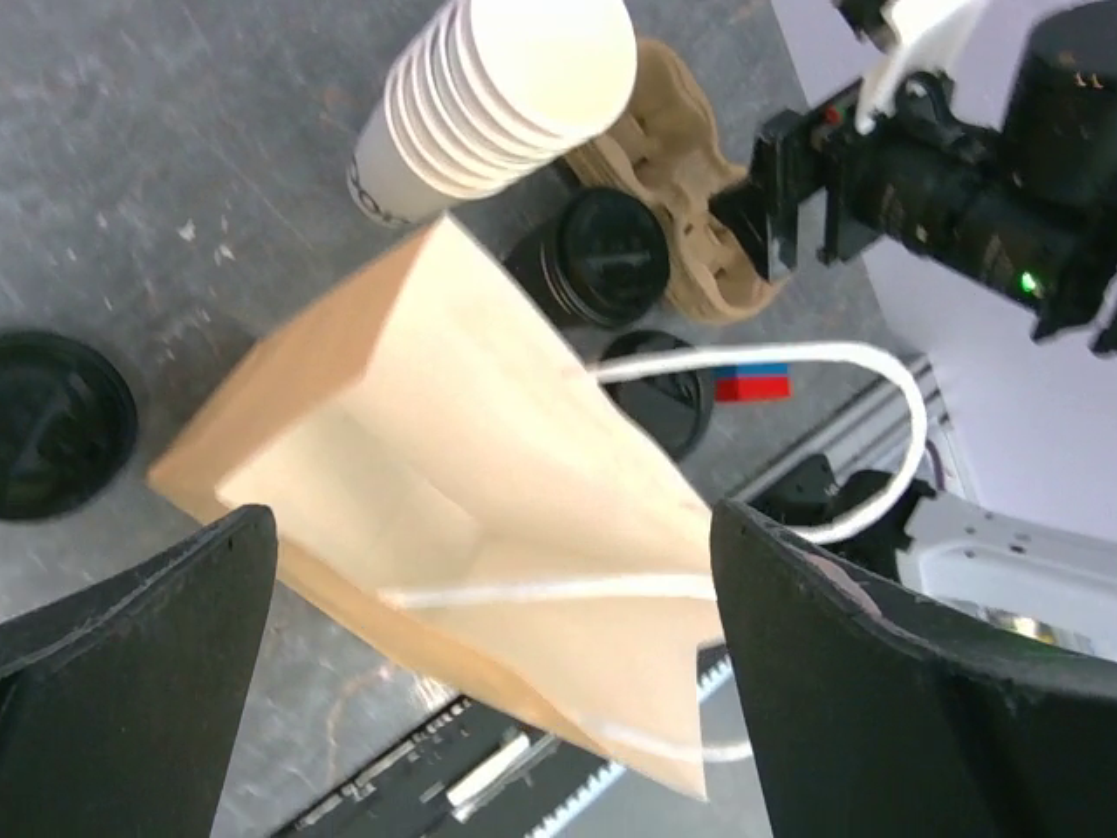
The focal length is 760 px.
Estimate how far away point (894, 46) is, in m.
0.331
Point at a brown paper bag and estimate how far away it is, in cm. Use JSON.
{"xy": [412, 419], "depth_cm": 23.4}
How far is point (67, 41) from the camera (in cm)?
42.9
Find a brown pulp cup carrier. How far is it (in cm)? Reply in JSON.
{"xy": [653, 157], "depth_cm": 57.9}
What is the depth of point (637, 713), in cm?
25.3
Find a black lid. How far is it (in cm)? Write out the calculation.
Position in the image: (27, 418)
Endpoints: (27, 332), (27, 519)
Span in the image = 519 - 332 = 187 px
Real span ≈ 9.2 cm
Distance from the camera = focal length · real span / span in the image = 760 · 9.2 / 187 = 37.4 cm
